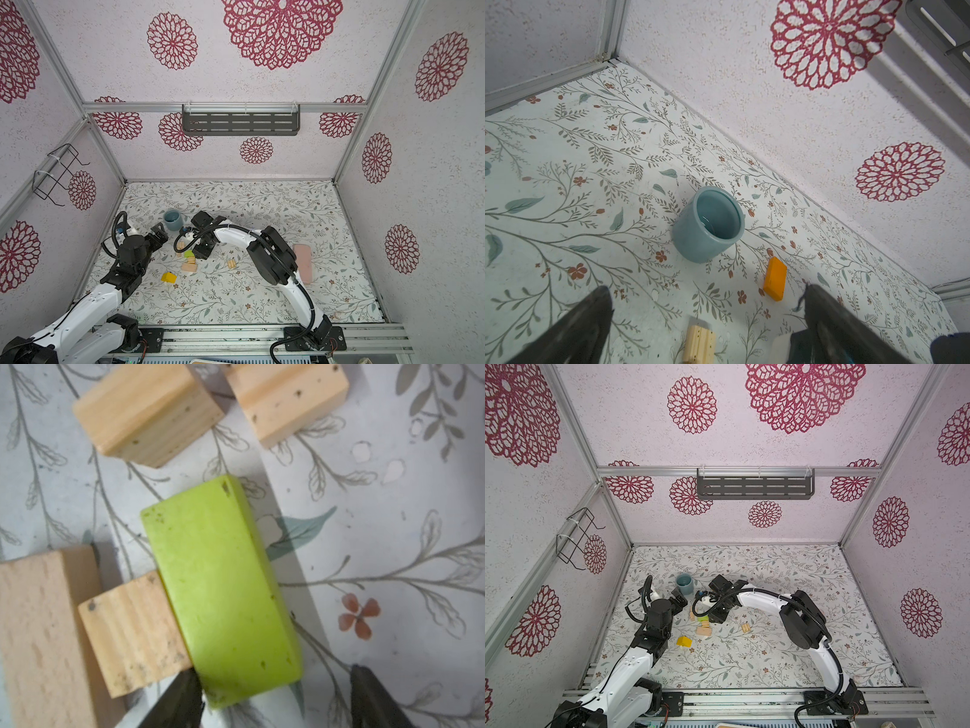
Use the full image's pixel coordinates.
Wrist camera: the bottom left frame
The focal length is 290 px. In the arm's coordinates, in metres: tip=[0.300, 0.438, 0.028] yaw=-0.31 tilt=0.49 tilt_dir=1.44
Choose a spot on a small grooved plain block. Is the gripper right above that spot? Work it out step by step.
Small grooved plain block: at (131, 634)
Spot straight below the gripper: (273, 684)
Offset right in the picture ≈ -0.044 m
Offset up in the picture ≈ 0.016 m
Picture right, in the arm's axes = (cos(yaw), sin(yaw)) = (cos(-0.31), sin(-0.31)) = (0.952, -0.305)
Picture up, in the arm's axes = (-sin(yaw), cos(yaw)) = (0.305, 0.952)
Move = offset right × picture right + offset up × picture up = -0.044 × (0.952, -0.305) + 0.016 × (0.305, 0.952) = (-0.037, 0.029) m
Goal = tip + move = (0.300, 0.438) + (-0.037, 0.029) = (0.263, 0.467) m
Length of the move = √((-0.037)² + 0.029²) = 0.047 m
Lined up (within 0.02 m)? 0.047 ≥ 0.02, so no
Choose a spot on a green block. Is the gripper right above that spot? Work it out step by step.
Green block: at (222, 589)
Spot straight below the gripper: (273, 684)
Offset right in the picture ≈ -0.015 m
Offset up in the picture ≈ 0.030 m
Picture right, in the arm's axes = (cos(yaw), sin(yaw)) = (cos(-0.31), sin(-0.31)) = (0.952, -0.305)
Picture up, in the arm's axes = (-sin(yaw), cos(yaw)) = (0.305, 0.952)
Move = offset right × picture right + offset up × picture up = -0.015 × (0.952, -0.305) + 0.030 × (0.305, 0.952) = (-0.005, 0.033) m
Goal = tip + move = (0.300, 0.438) + (-0.005, 0.033) = (0.295, 0.471) m
Length of the move = √((-0.005)² + 0.033²) = 0.033 m
Lined up (within 0.02 m)? 0.033 ≥ 0.02, so no
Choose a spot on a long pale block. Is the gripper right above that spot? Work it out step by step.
Long pale block: at (40, 647)
Spot straight below the gripper: (273, 684)
Offset right in the picture ≈ -0.075 m
Offset up in the picture ≈ 0.011 m
Picture right, in the arm's axes = (cos(yaw), sin(yaw)) = (cos(-0.31), sin(-0.31)) = (0.952, -0.305)
Picture up, in the arm's axes = (-sin(yaw), cos(yaw)) = (0.305, 0.952)
Move = offset right × picture right + offset up × picture up = -0.075 × (0.952, -0.305) + 0.011 × (0.305, 0.952) = (-0.068, 0.033) m
Goal = tip + move = (0.300, 0.438) + (-0.068, 0.033) = (0.232, 0.471) m
Length of the move = √((-0.068)² + 0.033²) = 0.076 m
Lined up (within 0.02 m)? 0.076 ≥ 0.02, so no
